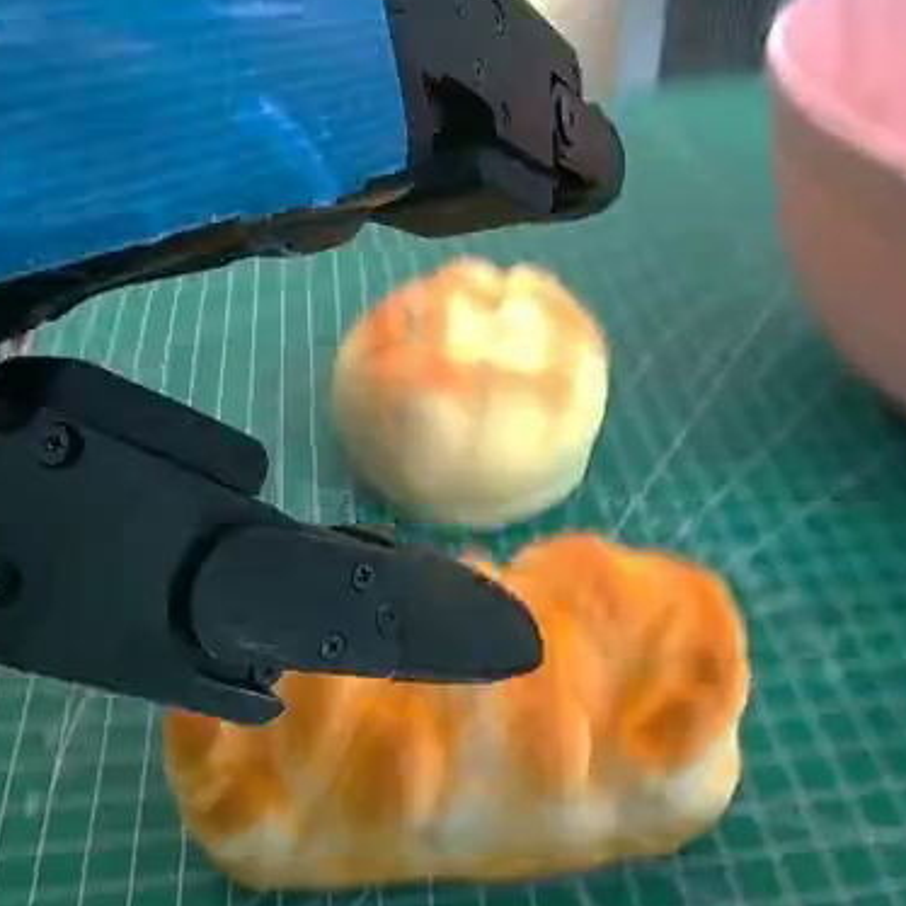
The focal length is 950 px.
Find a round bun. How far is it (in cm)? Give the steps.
Location: (468, 393)
Edge pixels: (333, 375), (605, 409)
Apparent span = sqrt((605 - 333)^2 + (409 - 375)^2) = 274 px
True span: about 7.1 cm
Distance from the camera = focal length * true span / apparent span = 950 * 7.1 / 274 = 24.6 cm
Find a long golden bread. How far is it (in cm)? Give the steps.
Location: (483, 740)
Edge pixels: (170, 783), (750, 667)
Apparent span = sqrt((750 - 170)^2 + (783 - 667)^2) = 591 px
True span: about 10.6 cm
Distance from the camera = focal length * true span / apparent span = 950 * 10.6 / 591 = 17.0 cm
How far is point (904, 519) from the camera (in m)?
0.249
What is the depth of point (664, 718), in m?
0.168
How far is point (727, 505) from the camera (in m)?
0.255
